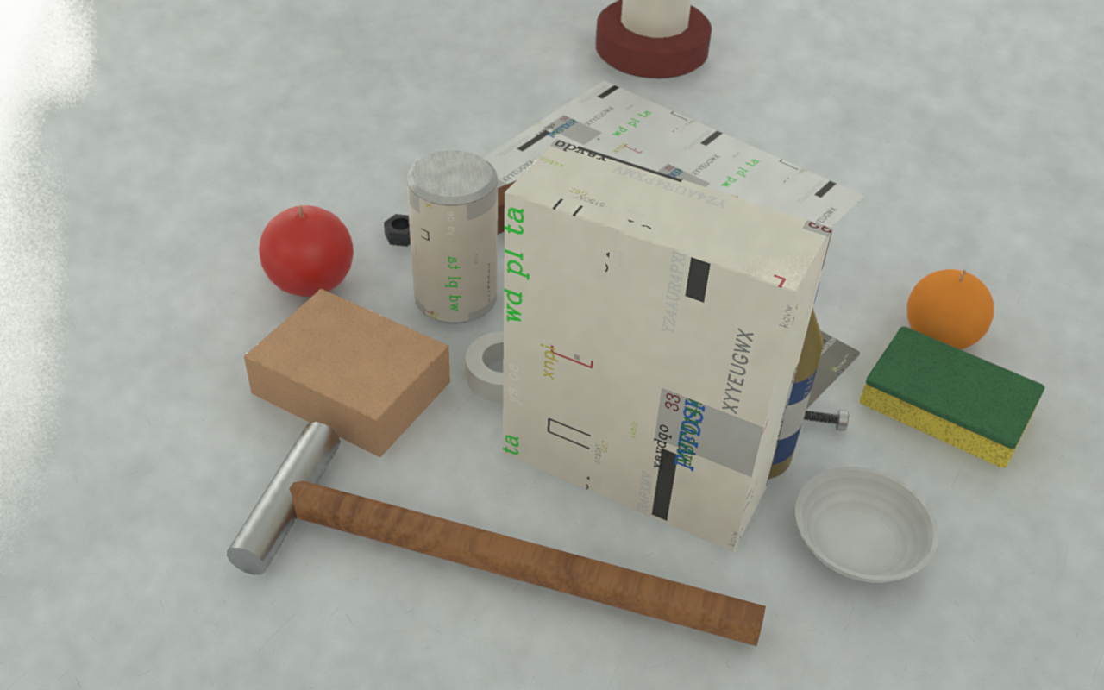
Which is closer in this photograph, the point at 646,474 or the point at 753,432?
the point at 753,432

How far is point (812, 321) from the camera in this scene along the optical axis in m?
0.714

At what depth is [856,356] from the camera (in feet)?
2.902

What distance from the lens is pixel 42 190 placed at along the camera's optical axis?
39.46 inches

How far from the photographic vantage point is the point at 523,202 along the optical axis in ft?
2.113

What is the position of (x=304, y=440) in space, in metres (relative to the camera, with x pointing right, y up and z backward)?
(-0.166, -0.064, -0.770)

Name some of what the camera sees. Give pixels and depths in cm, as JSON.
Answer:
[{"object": "sponge", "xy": [952, 396], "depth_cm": 82.0}, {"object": "bolt", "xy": [830, 418], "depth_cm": 82.4}]

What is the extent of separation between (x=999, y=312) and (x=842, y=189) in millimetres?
191

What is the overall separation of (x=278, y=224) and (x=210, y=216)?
138 millimetres

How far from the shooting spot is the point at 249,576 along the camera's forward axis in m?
0.721

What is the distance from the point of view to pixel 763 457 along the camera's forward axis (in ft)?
2.342

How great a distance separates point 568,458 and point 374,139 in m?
0.447

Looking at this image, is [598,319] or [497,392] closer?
[598,319]

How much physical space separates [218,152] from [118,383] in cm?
29.8

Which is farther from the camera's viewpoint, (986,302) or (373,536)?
(986,302)

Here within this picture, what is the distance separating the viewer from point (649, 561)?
29.14 inches

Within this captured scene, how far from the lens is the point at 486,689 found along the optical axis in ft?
2.198

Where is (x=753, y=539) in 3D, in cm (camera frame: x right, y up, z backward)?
(13.3, -12.8, -75.6)
